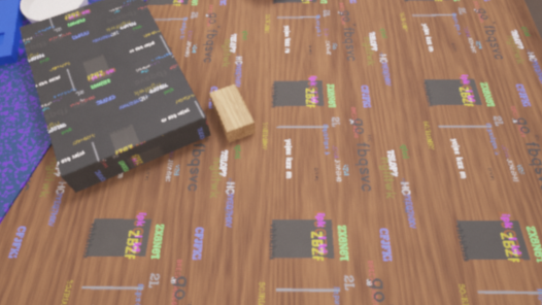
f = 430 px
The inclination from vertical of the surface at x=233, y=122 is 89 degrees.
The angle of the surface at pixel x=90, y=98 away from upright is 90 degrees.
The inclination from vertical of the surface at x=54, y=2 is 90 degrees.
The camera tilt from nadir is 32 degrees.
